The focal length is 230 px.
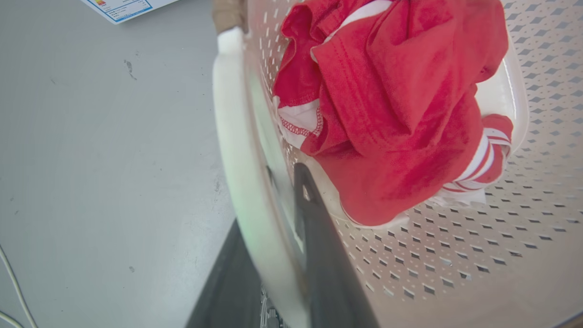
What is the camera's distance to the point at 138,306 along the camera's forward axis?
361mm

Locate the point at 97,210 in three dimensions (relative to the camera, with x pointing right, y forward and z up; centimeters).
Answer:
(-40.1, 47.3, -9.6)

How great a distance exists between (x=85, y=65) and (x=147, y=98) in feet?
0.453

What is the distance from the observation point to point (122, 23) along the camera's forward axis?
0.433m

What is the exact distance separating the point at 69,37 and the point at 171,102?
0.778ft

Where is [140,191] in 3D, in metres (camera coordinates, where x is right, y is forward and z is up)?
(-0.309, 0.476, -0.057)

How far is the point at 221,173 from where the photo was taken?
480mm

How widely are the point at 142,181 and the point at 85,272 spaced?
0.233 meters

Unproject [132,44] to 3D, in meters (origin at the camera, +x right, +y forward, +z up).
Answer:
(-0.311, 0.440, 0.234)

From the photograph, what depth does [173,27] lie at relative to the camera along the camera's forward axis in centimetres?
44.1

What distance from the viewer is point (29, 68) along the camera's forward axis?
1.410 feet

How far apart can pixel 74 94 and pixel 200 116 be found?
256 millimetres

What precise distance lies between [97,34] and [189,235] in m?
0.440

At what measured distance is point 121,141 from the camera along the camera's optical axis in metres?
0.463

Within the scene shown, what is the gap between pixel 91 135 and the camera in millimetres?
457

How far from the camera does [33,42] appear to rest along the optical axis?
423 mm

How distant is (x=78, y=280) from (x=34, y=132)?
32.2cm

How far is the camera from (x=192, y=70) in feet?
1.492
